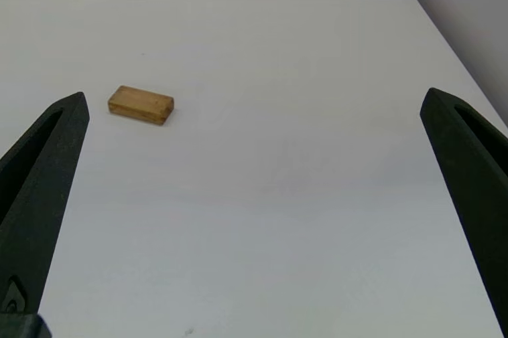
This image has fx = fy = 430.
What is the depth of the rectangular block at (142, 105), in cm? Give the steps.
Real span: about 6.0 cm
Opposite edges: (110, 97), (171, 112)
Span in the image = sqrt((171 - 110)^2 + (112 - 97)^2) = 63 px
Distance from the camera = focal length * real span / span in the image = 430 * 6.0 / 63 = 41.0 cm
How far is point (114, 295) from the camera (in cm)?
27.2
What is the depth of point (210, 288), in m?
0.276
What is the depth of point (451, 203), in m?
0.330
